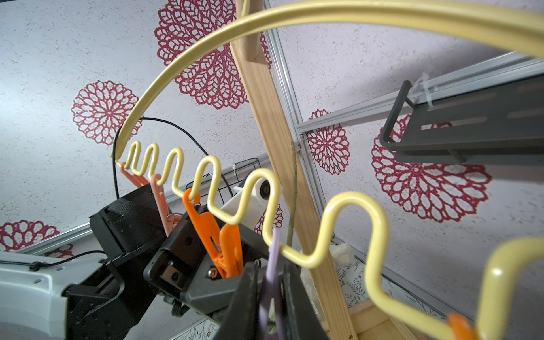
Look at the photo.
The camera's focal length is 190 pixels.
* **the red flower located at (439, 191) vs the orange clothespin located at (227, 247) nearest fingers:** The orange clothespin.
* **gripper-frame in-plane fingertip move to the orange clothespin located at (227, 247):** 33 mm to the left, 26 mm down.
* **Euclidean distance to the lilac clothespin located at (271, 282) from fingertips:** 14 mm.
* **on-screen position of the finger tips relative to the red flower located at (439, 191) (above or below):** Below.
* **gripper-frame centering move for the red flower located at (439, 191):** 320 mm to the right, 114 mm down.
